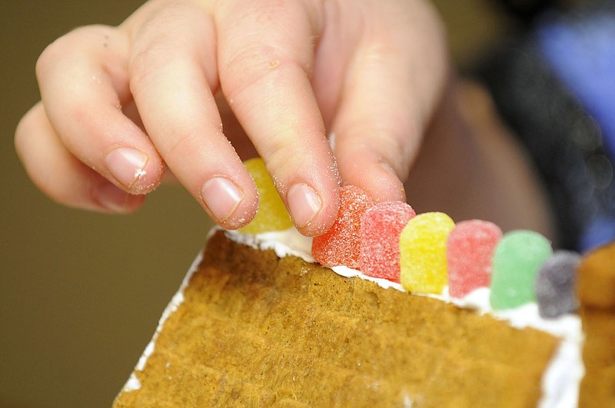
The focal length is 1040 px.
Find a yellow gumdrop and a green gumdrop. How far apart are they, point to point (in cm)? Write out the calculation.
Yellow gumdrop: at (425, 253), depth ≈ 25.6 cm
Green gumdrop: at (517, 268), depth ≈ 23.5 cm
Difference in the image plane ≈ 1.9 cm
Depth difference = 25.6 - 23.5 = 2.1 cm
Total distance = √(difference in the image plane² + depth difference²) = √(1.9² + 2.1²) = 2.8 cm
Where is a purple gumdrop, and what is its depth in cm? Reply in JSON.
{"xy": [557, 284], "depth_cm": 22.8}
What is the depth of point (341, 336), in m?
0.260
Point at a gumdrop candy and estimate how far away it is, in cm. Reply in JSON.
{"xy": [344, 231], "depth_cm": 28.3}
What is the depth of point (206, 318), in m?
0.291
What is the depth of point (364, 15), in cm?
39.9
